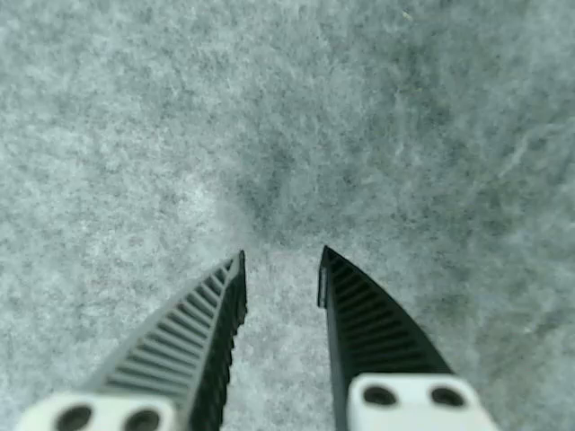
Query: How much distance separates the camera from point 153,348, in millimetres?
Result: approx. 86 mm
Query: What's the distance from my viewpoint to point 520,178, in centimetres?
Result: approx. 12.2 cm
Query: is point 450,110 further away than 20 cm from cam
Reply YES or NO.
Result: NO
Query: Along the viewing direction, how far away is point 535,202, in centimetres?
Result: approx. 12.5 cm
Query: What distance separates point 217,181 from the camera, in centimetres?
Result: approx. 11.8 cm
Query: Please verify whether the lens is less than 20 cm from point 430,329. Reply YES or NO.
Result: YES
